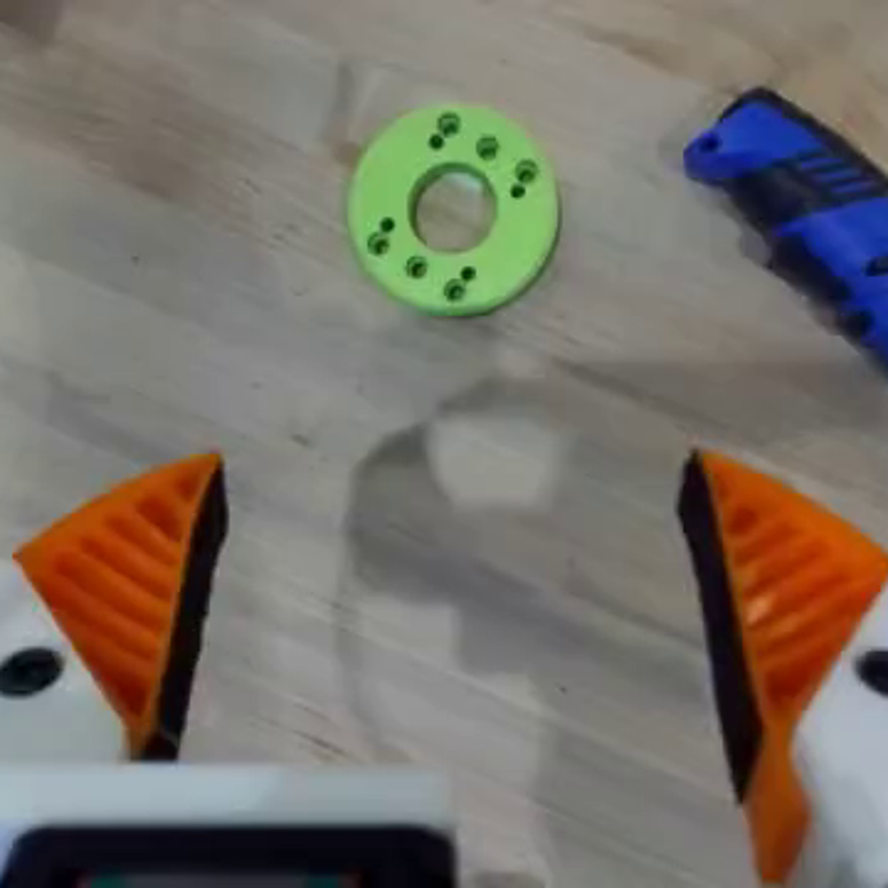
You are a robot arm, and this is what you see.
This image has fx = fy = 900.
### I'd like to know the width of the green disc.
I'd say 8.8 centimetres.

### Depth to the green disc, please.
Roughly 38.1 centimetres.

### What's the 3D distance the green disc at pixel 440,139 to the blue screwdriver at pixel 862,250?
Close to 17.4 centimetres.

